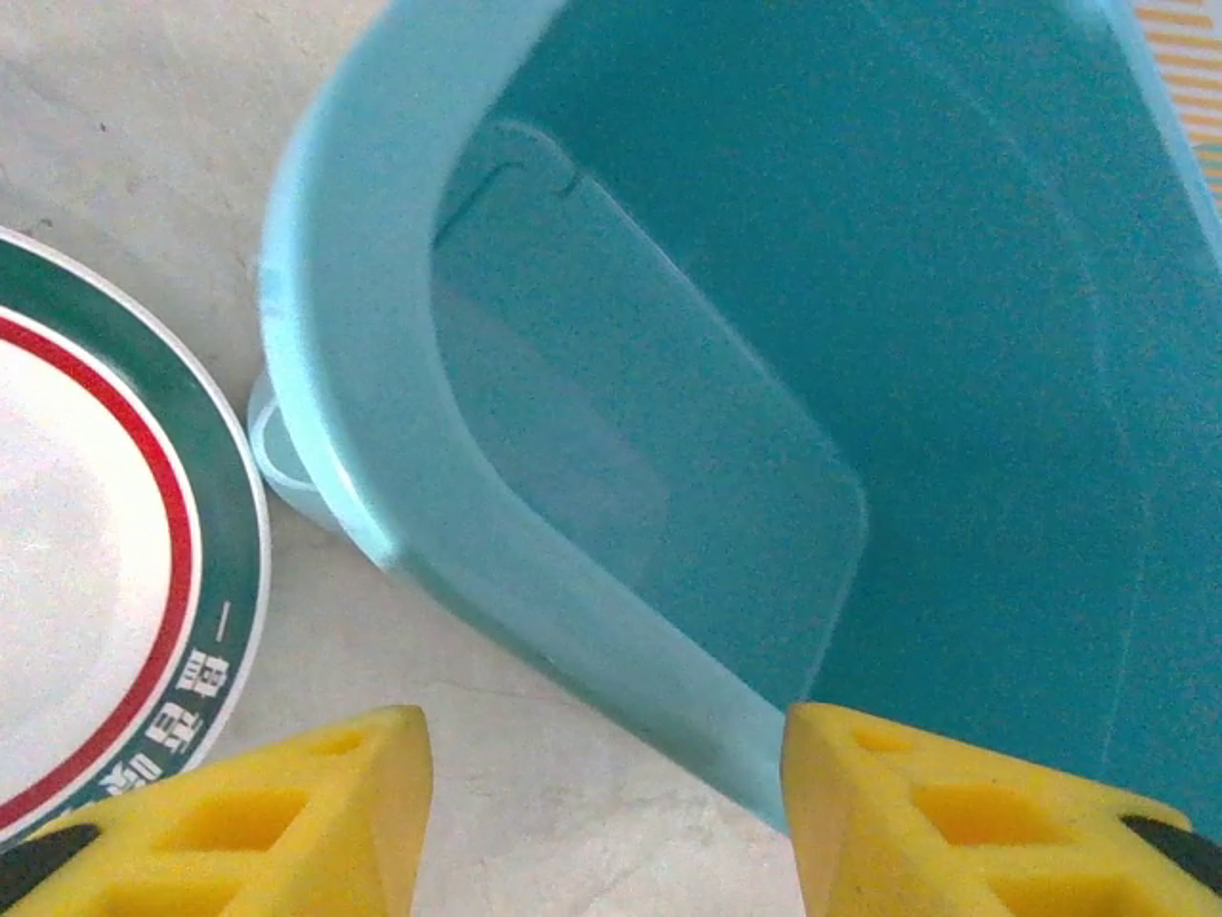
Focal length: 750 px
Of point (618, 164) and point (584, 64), point (618, 164) is lower.
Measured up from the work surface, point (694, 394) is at 26 millimetres.
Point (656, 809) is 0 millimetres above the work surface.
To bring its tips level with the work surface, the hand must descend 177 millimetres.
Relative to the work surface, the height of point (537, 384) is 23 millimetres.
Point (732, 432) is 24 millimetres above the work surface.
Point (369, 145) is 176 millimetres above the work surface.
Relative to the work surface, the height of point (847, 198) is 106 millimetres.
